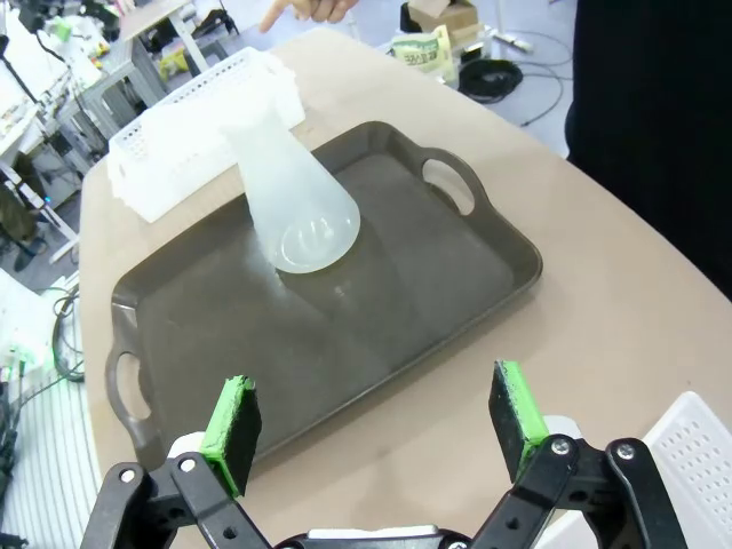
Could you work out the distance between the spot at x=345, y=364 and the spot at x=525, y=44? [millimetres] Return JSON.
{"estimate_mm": 2373}

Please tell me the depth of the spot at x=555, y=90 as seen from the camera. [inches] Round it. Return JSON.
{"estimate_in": 69}

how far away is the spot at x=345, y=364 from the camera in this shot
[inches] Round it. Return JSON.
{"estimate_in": 13}

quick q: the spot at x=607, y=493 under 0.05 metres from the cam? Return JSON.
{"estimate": false}

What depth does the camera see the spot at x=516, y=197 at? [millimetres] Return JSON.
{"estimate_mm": 389}

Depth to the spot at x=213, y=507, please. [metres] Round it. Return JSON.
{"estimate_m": 0.07}

